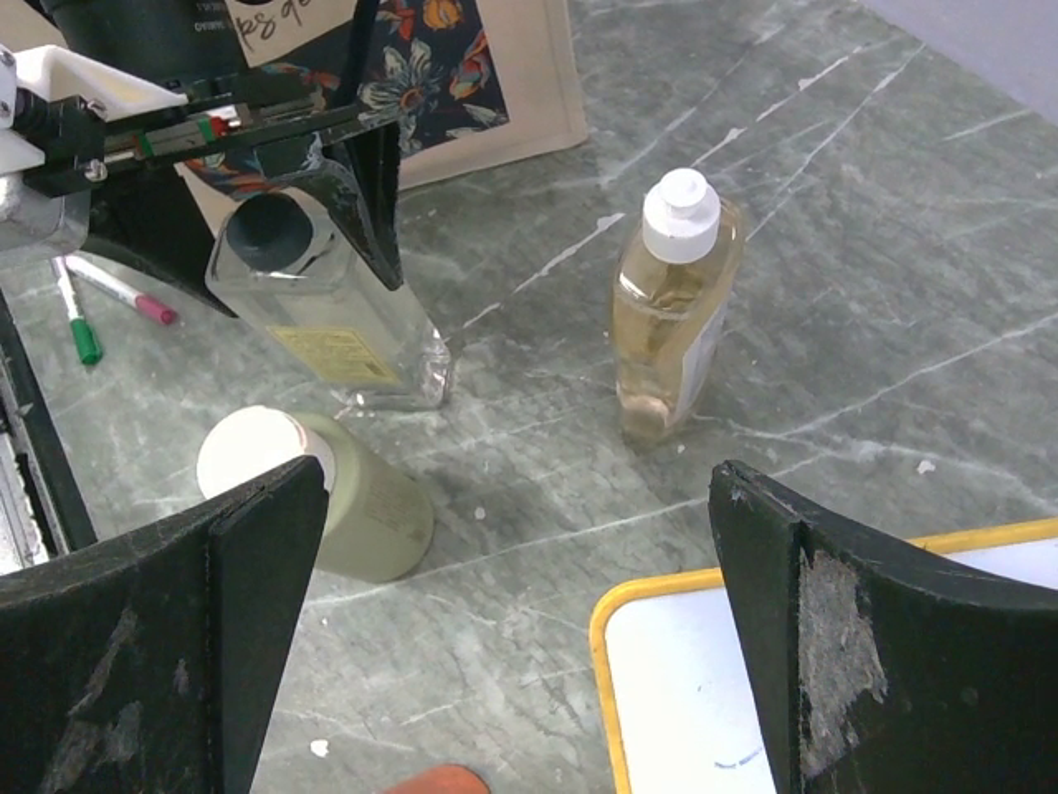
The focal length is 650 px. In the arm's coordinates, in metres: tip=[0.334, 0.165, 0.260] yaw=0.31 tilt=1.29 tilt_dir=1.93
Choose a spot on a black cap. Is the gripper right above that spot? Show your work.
Black cap: at (270, 227)
Where the gripper would land: (600, 588)
Error right in the picture: about -0.133 m
Error up in the picture: about 0.138 m
Picture right, in the arm's axes = (cos(yaw), sin(yaw)) = (cos(0.31), sin(0.31)) = (0.952, 0.305)
Picture up, in the arm's axes = (-sin(yaw), cos(yaw)) = (-0.305, 0.952)
Move = error right * picture right + error up * picture up = -0.133 * (0.952, 0.305) + 0.138 * (-0.305, 0.952) = (-0.169, 0.091) m
New position = tip + move = (0.334, 0.165) + (-0.169, 0.091) = (0.165, 0.256) m
Length of the move = sqrt((-0.169)^2 + 0.091^2) = 0.192 m
Lined up (within 0.02 m)? 0.192 >= 0.02, so no
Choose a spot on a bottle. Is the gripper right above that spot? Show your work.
Bottle: at (681, 260)
Where the gripper would land: (600, 588)
Error right in the picture: about 0.047 m
Error up in the picture: about 0.110 m
Picture right, in the arm's axes = (cos(yaw), sin(yaw)) = (cos(0.31), sin(0.31)) = (0.952, 0.305)
Picture up, in the arm's axes = (-sin(yaw), cos(yaw)) = (-0.305, 0.952)
Move = error right * picture right + error up * picture up = 0.047 * (0.952, 0.305) + 0.110 * (-0.305, 0.952) = (0.011, 0.119) m
New position = tip + move = (0.334, 0.165) + (0.011, 0.119) = (0.345, 0.284) m
Length of the move = sqrt(0.011^2 + 0.119^2) = 0.120 m
Lined up (within 0.02 m)? 0.120 >= 0.02, so no
